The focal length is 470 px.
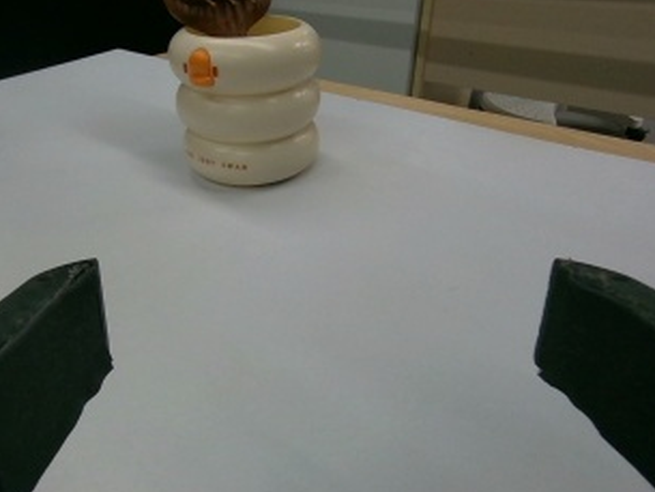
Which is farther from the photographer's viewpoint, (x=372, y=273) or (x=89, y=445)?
(x=372, y=273)

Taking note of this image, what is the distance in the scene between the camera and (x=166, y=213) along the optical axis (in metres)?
0.299

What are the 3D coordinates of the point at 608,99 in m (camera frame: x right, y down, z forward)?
(0.732, -0.383, 1.303)

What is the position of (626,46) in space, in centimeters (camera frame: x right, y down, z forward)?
(72.7, -49.0, 122.4)

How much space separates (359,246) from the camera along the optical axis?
278mm

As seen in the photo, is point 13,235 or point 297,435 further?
point 13,235

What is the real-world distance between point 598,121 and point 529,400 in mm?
2094

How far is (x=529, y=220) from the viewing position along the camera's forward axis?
0.307 meters

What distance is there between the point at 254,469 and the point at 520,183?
0.273m

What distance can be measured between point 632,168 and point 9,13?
99.1 centimetres

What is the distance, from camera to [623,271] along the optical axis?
26.7cm

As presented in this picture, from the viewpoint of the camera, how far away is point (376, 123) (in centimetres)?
43.5

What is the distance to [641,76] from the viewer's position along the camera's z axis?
123.9 centimetres

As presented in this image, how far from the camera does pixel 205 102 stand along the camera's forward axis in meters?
0.294

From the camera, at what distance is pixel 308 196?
1.058 feet

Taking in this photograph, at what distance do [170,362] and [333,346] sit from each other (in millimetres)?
73

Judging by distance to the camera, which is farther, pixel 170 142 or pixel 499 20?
pixel 499 20

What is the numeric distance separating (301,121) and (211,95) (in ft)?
0.206

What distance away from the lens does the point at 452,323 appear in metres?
0.229

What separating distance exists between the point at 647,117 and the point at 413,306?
4.411 ft

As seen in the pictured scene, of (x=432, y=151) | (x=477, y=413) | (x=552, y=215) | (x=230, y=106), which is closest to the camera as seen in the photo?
(x=477, y=413)

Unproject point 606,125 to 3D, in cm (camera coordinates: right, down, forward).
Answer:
(109.6, -47.6, 196.3)

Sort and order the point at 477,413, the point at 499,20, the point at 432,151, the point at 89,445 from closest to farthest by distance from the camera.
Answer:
the point at 89,445, the point at 477,413, the point at 432,151, the point at 499,20
